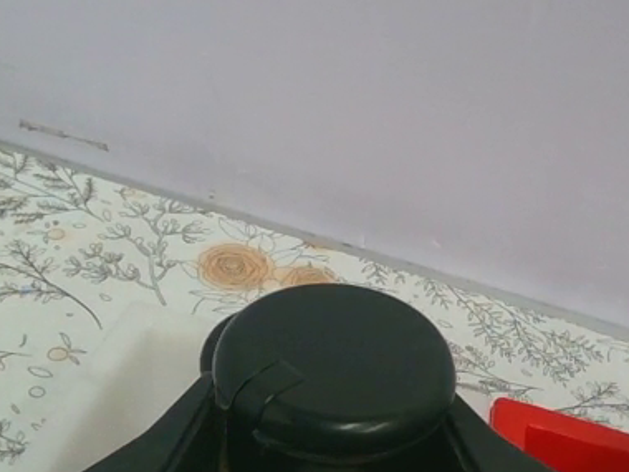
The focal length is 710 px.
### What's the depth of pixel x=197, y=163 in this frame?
43.4 centimetres from the camera.

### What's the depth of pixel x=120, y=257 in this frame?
37.4 centimetres from the camera.

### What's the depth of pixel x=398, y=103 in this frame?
37.0 centimetres from the camera.

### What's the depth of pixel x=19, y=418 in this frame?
28.5 centimetres from the camera.

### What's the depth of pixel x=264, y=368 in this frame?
11.4 centimetres from the camera.

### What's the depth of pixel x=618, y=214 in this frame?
36.2 centimetres from the camera.

